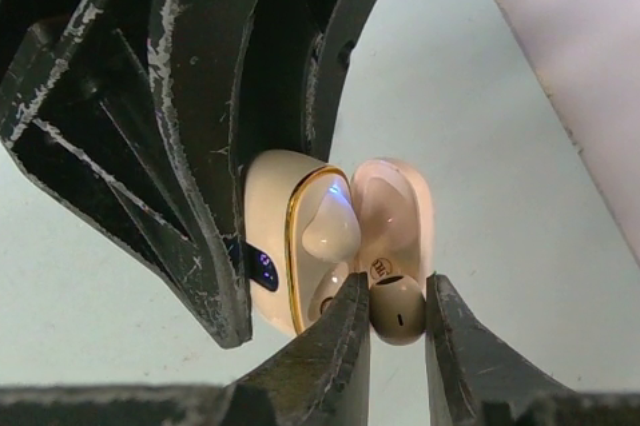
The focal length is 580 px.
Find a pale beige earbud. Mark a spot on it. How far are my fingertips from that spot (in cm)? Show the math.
Where the fingertips would meet: pixel (399, 285), depth ≈ 14.9 cm
Pale beige earbud: pixel (394, 293), depth ≈ 14.4 cm
Forward = object depth − fingertip depth = 14.4 − 14.9 = -0.5 cm
Right of the fingertips ≈ -0.1 cm
Down from the fingertips ≈ 0.1 cm
Total distance = √(forward² + right² + down²) = √((-0.5)² + (-0.1)² + 0.1²) = 0.5 cm
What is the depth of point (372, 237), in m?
0.155
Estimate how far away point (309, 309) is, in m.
0.149
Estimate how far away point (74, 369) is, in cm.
39.3
